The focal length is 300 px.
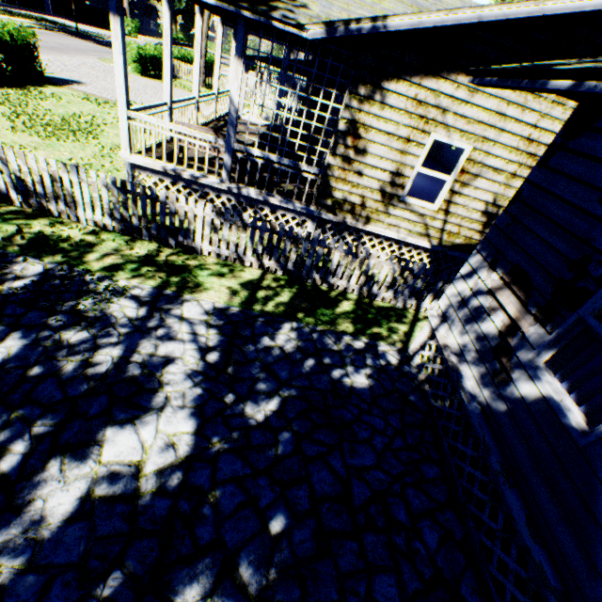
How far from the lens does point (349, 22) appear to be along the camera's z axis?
5395 mm

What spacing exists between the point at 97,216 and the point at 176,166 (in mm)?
2375

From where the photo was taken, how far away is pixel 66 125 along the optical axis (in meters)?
10.9

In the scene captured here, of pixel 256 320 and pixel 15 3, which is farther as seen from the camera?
pixel 15 3

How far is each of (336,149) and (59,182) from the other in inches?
235

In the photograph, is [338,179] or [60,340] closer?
[60,340]

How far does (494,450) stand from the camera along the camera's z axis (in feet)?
11.8

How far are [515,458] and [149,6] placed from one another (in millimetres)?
96359

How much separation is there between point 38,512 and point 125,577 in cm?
108

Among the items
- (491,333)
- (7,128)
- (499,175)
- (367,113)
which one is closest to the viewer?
(491,333)

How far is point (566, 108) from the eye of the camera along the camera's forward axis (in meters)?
6.46

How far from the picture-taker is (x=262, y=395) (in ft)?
15.0

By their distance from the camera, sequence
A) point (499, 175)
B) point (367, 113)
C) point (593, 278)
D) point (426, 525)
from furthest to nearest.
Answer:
1. point (499, 175)
2. point (367, 113)
3. point (426, 525)
4. point (593, 278)

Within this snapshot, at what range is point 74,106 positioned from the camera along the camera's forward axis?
13062mm

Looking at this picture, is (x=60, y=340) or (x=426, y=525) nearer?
(x=426, y=525)

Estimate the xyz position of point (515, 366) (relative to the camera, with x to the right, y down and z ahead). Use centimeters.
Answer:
(262, 80, 367)

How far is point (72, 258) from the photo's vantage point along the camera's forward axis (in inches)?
228

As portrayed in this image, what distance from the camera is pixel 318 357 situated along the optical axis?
18.0 ft

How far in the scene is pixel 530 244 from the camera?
3922 millimetres

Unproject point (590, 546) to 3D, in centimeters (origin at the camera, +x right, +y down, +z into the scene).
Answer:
(244, 206, 254)

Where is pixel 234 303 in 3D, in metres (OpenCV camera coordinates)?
(-1.33, 0.05, 6.02)

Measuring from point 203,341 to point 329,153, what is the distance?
214 inches

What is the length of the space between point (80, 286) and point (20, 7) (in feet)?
199
